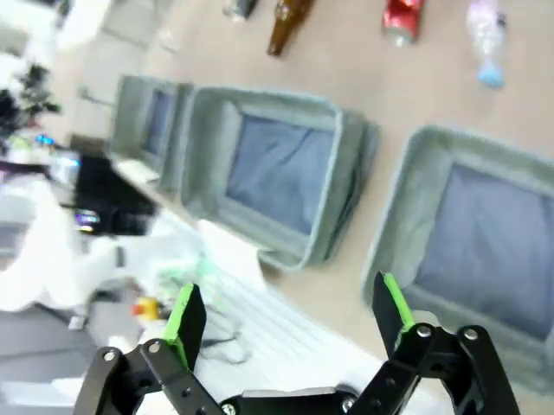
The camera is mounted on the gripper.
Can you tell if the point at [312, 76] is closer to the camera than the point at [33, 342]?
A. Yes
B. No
A. Yes
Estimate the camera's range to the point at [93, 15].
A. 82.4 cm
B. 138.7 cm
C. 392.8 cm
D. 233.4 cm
B. 138.7 cm
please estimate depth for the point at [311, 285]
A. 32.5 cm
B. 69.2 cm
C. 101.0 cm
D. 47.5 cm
D. 47.5 cm
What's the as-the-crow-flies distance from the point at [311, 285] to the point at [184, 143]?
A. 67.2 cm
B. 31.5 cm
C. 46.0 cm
B. 31.5 cm
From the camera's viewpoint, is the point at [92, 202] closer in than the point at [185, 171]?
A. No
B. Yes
A. No
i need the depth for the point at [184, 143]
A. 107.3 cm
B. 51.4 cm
B. 51.4 cm
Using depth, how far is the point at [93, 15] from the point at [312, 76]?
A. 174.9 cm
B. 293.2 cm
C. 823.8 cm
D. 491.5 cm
A. 174.9 cm
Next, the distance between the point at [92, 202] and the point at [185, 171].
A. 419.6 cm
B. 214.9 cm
B. 214.9 cm
